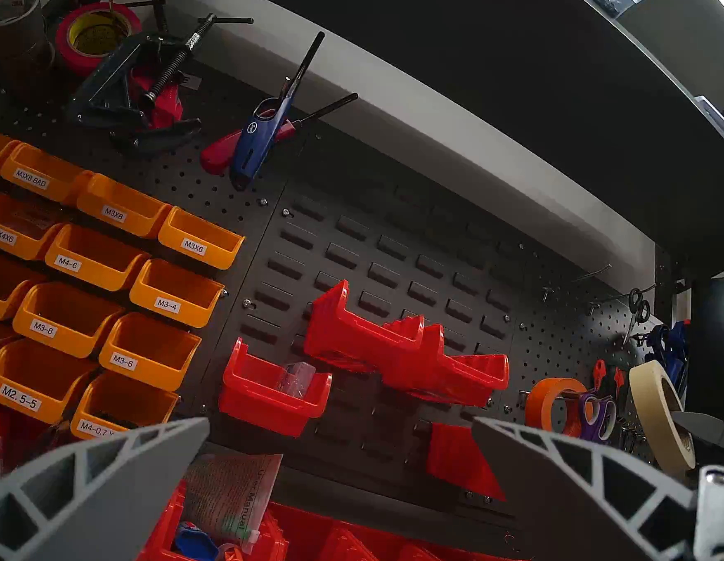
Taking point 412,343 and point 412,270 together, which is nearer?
point 412,343

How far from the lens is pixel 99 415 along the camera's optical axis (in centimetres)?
40.2

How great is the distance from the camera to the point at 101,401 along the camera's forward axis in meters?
0.409

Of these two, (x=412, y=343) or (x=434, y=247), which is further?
(x=434, y=247)

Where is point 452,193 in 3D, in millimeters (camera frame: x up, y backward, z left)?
(158, -734, -164)

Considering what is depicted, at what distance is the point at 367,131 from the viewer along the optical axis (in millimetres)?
839

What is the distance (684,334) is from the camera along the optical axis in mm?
734

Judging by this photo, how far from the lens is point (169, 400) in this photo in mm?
428

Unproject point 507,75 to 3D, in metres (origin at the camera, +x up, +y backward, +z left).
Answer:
(0.359, -0.692, -0.254)

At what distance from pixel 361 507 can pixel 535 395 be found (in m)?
0.315

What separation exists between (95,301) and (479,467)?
0.501m

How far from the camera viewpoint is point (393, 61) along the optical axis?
739 millimetres

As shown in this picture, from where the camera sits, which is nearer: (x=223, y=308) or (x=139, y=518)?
(x=139, y=518)

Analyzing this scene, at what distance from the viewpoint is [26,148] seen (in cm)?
42.5

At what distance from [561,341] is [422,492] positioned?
0.395 metres

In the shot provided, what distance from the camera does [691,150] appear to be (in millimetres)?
671

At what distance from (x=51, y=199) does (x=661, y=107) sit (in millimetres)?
909

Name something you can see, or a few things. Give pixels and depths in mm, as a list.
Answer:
- red bins (270, 393): 368 mm
